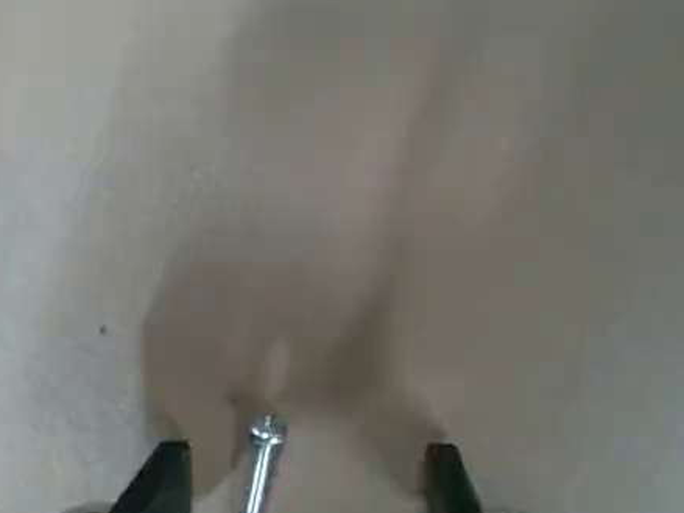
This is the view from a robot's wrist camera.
Taking depth into account, what's the distance between the screw @ (259, 473) and the spot at pixel (620, 228)?
Answer: 10.6 centimetres.
Guess how far the screw @ (259, 473) is from the lens.
Answer: 15.3 centimetres.
Give the depth of the spot at pixel (335, 412) relative to the camera.
Answer: 15.0 centimetres.
Quick one: depth of the spot at pixel (633, 471)?
Answer: 15.1 centimetres.
